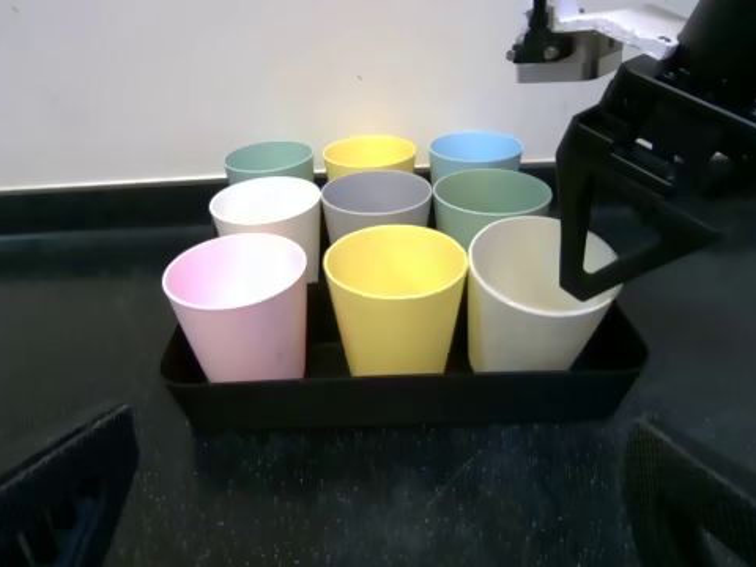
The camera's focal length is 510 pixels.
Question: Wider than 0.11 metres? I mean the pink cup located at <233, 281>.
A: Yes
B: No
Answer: B

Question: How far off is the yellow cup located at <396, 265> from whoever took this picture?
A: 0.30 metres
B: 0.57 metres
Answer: A

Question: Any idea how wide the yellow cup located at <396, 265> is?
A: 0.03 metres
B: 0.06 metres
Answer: B

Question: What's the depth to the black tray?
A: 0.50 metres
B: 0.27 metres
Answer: B

